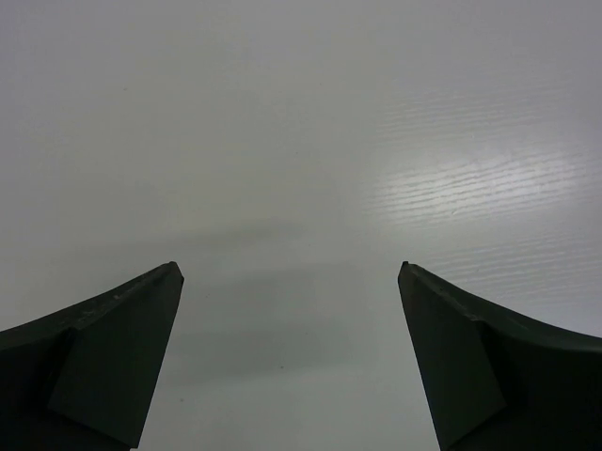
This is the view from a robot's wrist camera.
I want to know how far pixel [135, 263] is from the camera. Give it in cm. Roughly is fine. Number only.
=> 30
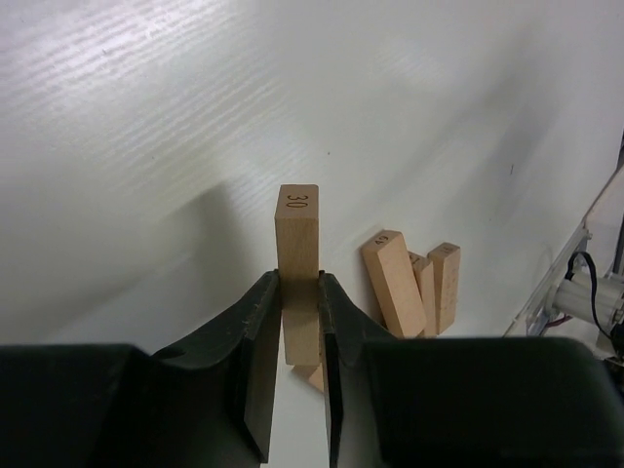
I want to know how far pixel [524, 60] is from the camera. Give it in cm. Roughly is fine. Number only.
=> 31
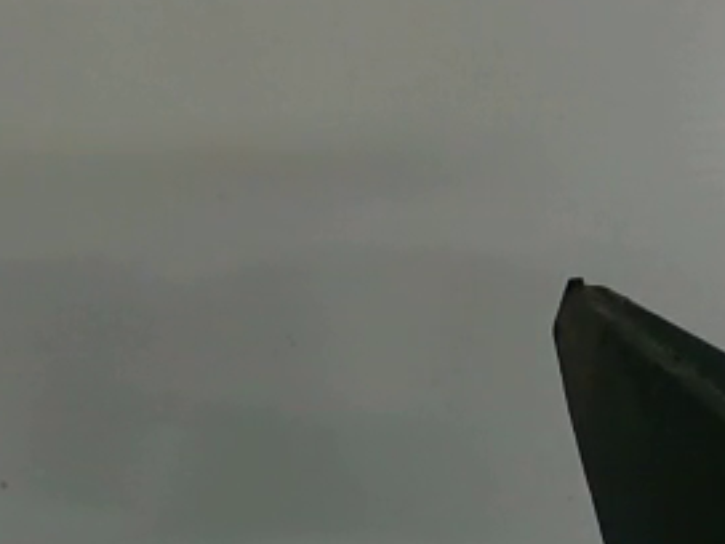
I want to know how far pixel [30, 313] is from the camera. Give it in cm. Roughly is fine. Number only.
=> 31
